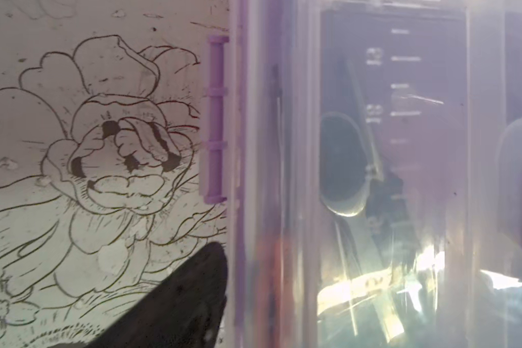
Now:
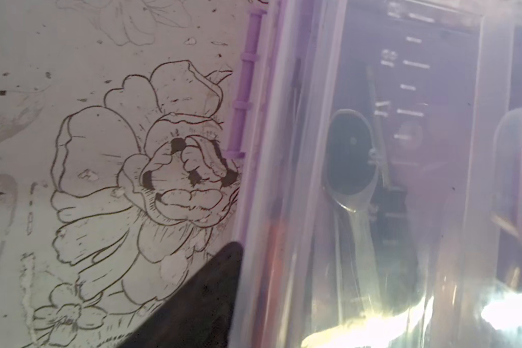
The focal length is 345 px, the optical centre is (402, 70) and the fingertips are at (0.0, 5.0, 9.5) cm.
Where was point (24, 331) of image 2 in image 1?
out of view
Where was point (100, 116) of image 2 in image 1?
[16, 99]
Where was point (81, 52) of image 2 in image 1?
out of view
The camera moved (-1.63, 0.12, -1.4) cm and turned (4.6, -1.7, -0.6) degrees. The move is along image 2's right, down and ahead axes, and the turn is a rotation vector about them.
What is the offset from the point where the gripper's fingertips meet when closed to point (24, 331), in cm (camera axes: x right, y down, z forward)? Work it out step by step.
In image 1: out of view, so can't triangulate
Depth by eye ~ 14.5 cm
Right of the camera ~ -16.0 cm
Down from the camera ~ 10.4 cm
Offset = (right, down, depth) - fingertips = (-16.0, 10.4, 14.5) - (0.0, 5.0, 9.5) = (-16.0, 5.4, 5.0) cm
Between the fingers? no
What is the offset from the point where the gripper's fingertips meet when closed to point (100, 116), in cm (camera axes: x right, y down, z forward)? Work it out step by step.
In image 1: (16, 99)
Lens distortion: small
With the camera's turn undone = (16, 99) rotated by (-4.6, 1.7, 0.6) degrees = (34, 122)
Parallax in x = 34 - 100 = -66 px
Pixels from centre = 34 - 402 = -368 px
Depth = (focal length * move right - pixels from centre * move ahead) / parallax = (345 * (-1.63) - (-368) * (-1.4)) / (-66) = (-562.35 - 515.2) / (-66) = -1077.55 / (-66) = 16.3 cm
Right of the camera = (x - centre x) * depth / focal length = (100 - 402) * 16.3 / 345 = -14.3 cm
Down from the camera = (y - centre y) * depth / focal length = (116 - 70) * 16.3 / 345 = 2.2 cm
Offset = (right, down, depth) - fingertips = (-14.3, 2.2, 16.3) - (0.0, 5.0, 9.5) = (-14.3, -2.8, 6.8) cm
Between the fingers? no
